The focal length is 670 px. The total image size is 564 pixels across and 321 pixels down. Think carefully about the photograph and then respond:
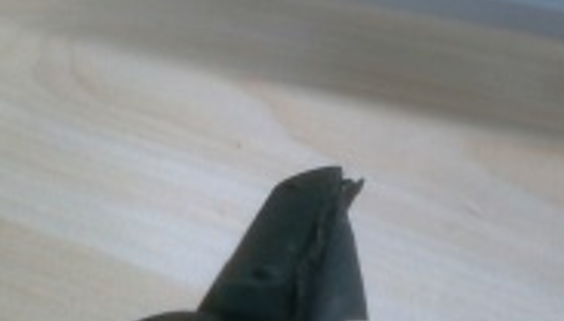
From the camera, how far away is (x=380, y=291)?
17.4 cm

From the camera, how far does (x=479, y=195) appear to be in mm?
178

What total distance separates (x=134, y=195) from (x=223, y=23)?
2.76 inches

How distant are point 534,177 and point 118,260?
0.398 ft

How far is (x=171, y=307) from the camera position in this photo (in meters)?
0.192

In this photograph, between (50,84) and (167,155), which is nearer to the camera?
(167,155)

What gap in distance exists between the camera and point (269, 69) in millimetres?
227

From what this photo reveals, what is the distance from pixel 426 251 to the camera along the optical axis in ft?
0.576

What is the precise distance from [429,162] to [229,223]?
0.060 m

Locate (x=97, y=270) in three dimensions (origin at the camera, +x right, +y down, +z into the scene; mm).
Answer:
(-52, 32, 207)

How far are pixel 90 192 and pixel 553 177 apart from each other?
14.0cm

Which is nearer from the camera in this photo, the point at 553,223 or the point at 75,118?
the point at 553,223

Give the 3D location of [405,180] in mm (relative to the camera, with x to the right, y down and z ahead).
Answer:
(35, 6, 189)

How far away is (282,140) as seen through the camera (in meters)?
0.210

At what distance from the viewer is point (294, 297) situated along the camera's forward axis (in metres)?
0.075

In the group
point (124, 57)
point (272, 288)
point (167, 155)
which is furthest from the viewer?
point (124, 57)

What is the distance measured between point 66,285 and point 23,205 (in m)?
0.036

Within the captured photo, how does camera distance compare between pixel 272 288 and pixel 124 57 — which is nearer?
pixel 272 288

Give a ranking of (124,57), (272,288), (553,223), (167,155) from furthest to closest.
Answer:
(124,57)
(167,155)
(553,223)
(272,288)

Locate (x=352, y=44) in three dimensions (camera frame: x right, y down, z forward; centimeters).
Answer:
(2.4, -3.8, 22.2)

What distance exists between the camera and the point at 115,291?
20.1 centimetres

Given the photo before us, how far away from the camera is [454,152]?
0.617 feet

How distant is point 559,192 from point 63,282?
0.143 meters
